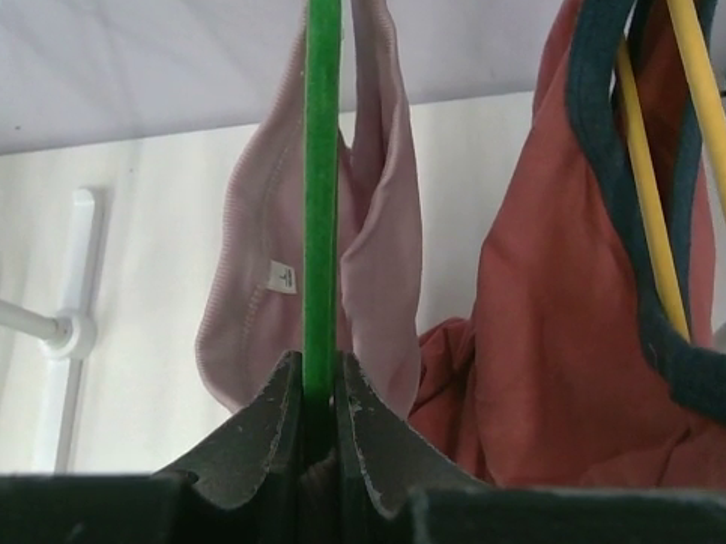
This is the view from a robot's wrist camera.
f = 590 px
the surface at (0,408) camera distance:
657 mm.
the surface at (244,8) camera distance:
550 mm.
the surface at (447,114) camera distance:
663 mm.
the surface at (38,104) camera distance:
696 mm.
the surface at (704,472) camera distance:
150 mm.
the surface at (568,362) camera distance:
246 mm.
